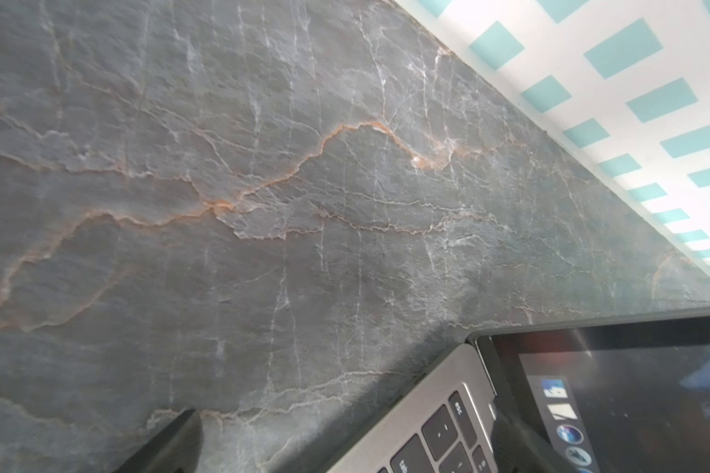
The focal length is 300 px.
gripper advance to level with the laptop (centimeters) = 1.6
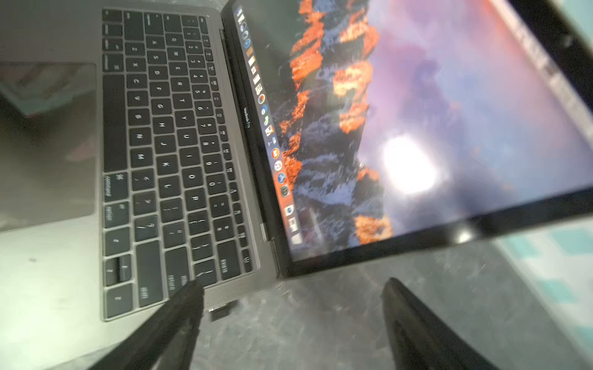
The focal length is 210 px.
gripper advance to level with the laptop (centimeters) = 13.4
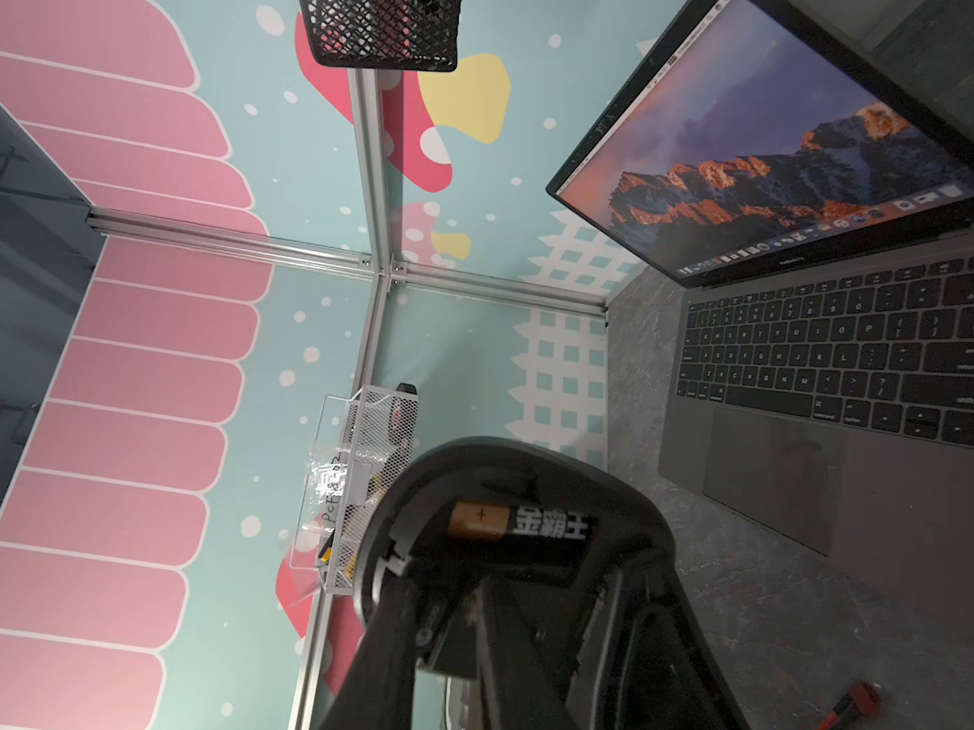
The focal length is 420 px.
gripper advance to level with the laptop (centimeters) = 26.1
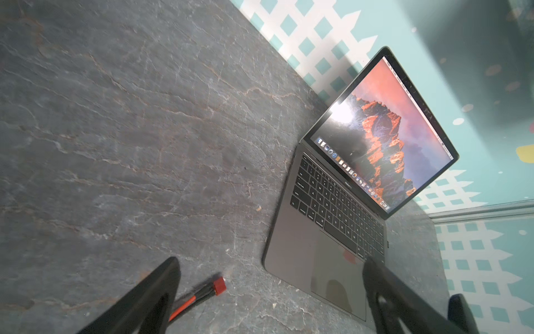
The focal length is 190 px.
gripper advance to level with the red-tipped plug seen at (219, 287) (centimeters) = 5.6
